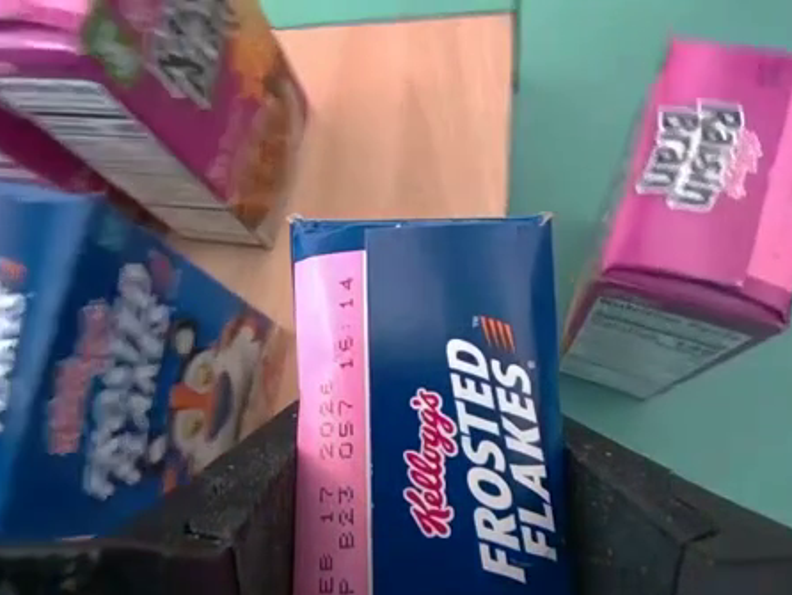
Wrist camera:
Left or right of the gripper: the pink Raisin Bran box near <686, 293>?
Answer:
right
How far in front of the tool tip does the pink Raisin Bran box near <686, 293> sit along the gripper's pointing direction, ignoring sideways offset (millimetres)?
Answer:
27 mm
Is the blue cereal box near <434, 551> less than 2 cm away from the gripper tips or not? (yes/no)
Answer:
no
